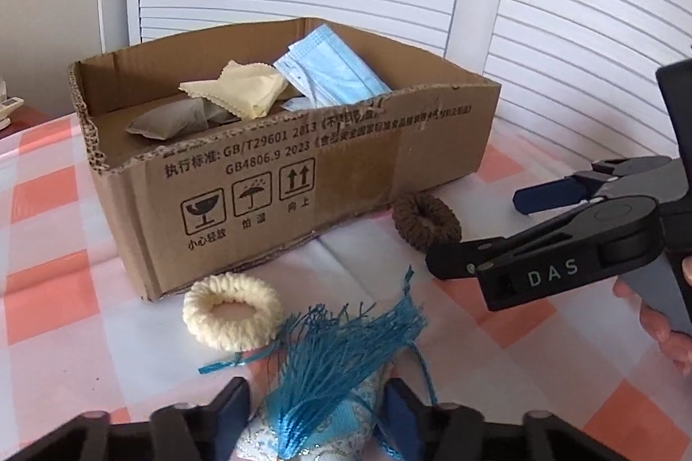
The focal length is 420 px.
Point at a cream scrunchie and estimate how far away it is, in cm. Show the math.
Position in the image: (232, 319)
Edges: (184, 321), (281, 305)
Size in pixels = √((281 - 184)² + (321 - 305)²) = 98 px
Real size ≈ 4.5 cm
Distance from the camera = focal length × real size / size in pixels = 420 × 4.5 / 98 = 19.3 cm
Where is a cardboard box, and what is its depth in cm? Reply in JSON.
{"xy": [323, 181], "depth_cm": 21.0}
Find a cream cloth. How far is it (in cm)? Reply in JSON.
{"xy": [239, 91], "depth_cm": 30.6}
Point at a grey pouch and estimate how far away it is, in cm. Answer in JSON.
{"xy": [172, 123], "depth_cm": 26.4}
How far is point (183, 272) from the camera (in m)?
0.20
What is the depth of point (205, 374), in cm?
17.5
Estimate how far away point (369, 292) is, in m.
0.21
